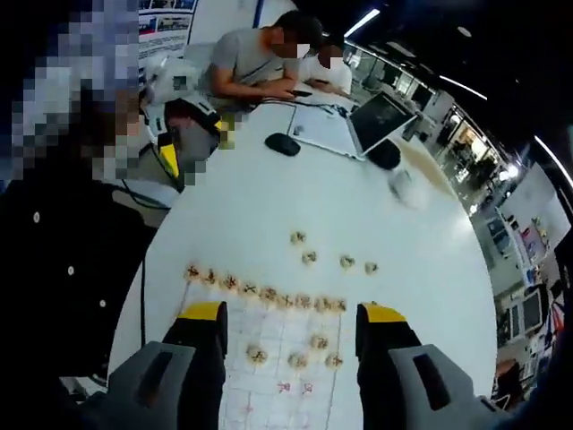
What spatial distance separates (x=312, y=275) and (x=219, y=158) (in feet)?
1.12

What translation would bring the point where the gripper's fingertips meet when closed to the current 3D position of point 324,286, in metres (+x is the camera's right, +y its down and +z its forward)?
(0.043, 0.063, 0.172)

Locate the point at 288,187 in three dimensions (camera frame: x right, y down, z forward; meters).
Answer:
(-0.008, -0.063, 0.419)

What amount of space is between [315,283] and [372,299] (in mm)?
117

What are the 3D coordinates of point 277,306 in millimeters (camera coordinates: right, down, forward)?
(-21, 136, 259)

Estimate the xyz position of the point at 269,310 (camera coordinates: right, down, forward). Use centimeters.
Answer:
(-3.4, 14.0, 25.3)

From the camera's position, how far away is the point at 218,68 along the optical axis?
0.63 m

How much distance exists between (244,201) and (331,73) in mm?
1397

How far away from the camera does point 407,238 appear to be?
1.409ft

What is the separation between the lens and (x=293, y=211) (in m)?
0.38

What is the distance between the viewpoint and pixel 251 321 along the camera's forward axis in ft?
0.77

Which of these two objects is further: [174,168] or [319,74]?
[319,74]

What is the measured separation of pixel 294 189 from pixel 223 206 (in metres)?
0.16

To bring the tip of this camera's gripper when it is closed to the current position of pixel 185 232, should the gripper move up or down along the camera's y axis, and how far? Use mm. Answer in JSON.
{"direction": "up", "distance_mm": 27}

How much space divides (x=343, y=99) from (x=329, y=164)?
0.99 m

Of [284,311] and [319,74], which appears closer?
[284,311]

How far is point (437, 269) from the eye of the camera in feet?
1.29

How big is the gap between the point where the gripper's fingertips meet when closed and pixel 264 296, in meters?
0.15

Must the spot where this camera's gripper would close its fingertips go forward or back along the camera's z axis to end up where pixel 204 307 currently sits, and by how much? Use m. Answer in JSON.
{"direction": "back", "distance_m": 0.038}

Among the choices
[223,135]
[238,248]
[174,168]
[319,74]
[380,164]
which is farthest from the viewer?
[319,74]

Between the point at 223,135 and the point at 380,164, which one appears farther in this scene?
the point at 380,164

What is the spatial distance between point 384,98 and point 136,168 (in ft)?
3.05

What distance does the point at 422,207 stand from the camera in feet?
1.80

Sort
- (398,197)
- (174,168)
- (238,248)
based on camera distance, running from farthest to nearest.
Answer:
(398,197)
(238,248)
(174,168)

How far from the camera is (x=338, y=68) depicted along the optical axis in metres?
1.13

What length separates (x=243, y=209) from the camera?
351 mm

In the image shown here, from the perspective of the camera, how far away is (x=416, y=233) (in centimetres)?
45.4
